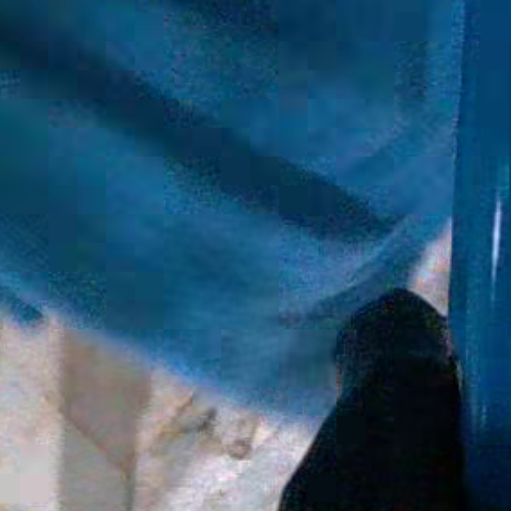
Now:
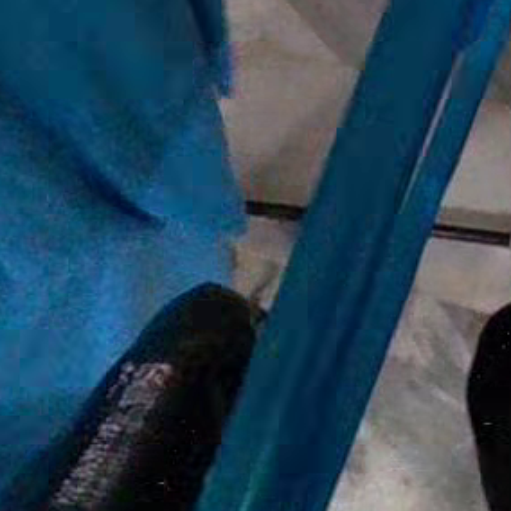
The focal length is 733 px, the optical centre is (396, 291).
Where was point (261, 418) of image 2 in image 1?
on the gripper
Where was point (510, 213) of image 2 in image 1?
out of view
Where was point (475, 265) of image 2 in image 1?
out of view
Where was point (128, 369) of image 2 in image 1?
on the gripper
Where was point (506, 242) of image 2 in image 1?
out of view
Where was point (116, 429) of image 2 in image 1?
on the gripper
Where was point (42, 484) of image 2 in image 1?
on the gripper
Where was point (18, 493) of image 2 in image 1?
on the gripper
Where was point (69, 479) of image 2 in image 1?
on the gripper
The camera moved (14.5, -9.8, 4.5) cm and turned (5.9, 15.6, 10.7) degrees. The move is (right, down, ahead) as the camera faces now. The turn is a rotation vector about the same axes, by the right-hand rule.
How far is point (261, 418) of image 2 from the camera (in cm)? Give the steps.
Same point in image 1: it moves with the camera, so can't triangulate
Estimated depth ≈ 7.3 cm
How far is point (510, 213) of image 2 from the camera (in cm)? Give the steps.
Same point in image 1: out of view, so can't triangulate
Estimated depth ≈ 87.4 cm
